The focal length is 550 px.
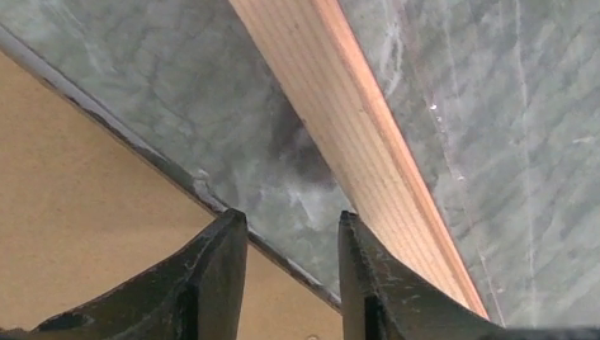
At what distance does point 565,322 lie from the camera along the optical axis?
0.218 meters

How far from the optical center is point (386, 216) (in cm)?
14.9

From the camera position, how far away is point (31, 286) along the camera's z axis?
6.18 inches

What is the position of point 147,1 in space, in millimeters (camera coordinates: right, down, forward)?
(-34, -38, 124)

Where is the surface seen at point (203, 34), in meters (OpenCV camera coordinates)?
(-0.023, -0.032, 0.130)

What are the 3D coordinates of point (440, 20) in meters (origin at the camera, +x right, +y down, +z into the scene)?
(0.036, -0.038, 0.138)

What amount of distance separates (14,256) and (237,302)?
6.5 centimetres

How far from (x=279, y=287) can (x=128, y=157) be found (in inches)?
2.51

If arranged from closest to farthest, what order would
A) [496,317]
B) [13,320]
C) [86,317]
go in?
[86,317] < [13,320] < [496,317]

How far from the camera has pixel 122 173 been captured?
0.143 metres

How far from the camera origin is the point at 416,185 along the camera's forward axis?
6.29 inches

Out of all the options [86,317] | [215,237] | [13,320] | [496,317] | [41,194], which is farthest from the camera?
[496,317]

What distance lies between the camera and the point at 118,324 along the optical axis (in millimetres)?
76

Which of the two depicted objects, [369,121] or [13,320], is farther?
[13,320]

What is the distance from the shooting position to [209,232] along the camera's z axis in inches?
4.85

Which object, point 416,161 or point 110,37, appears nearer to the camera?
point 110,37

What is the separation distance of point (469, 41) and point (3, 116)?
0.385 feet

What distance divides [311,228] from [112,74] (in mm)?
73

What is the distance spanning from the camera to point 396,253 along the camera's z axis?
0.157 m

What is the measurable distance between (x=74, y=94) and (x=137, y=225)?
0.040m

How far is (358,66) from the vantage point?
0.134 m

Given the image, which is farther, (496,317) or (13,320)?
(496,317)
